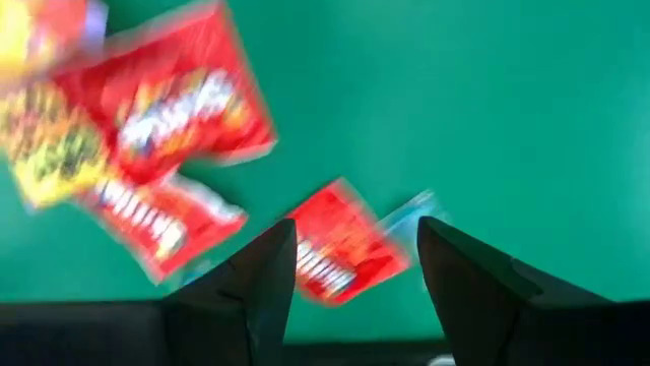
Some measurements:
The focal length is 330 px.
- What's the remaining forward stroke to the red packet at (350,258)? Give it in centimetres. Just the number.
= 9.0
- To point my fingers straight at the red packet at (350,258), up or down in my image?
= down
